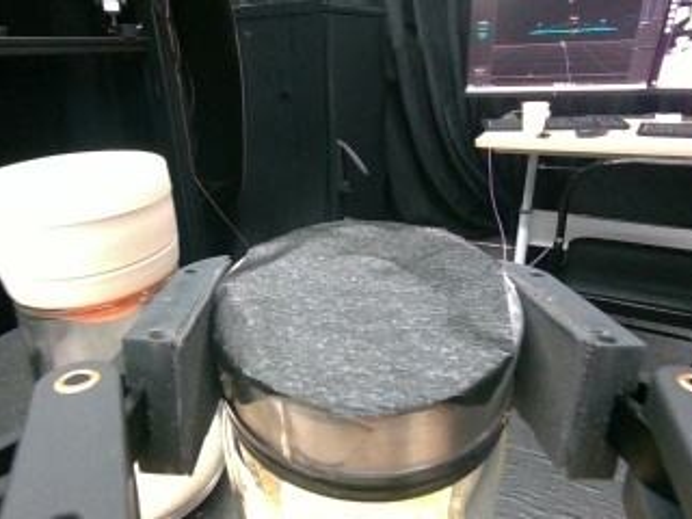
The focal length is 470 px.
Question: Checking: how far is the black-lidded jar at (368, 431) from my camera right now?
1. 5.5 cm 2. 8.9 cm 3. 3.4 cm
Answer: 1

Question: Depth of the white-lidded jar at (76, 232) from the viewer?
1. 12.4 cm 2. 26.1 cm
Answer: 1

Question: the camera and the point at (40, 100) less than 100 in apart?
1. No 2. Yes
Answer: 2

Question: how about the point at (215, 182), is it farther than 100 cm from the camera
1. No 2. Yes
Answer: 2

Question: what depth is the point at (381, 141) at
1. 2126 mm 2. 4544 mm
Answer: 1

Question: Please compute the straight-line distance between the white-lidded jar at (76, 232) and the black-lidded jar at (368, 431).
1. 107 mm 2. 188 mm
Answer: 1

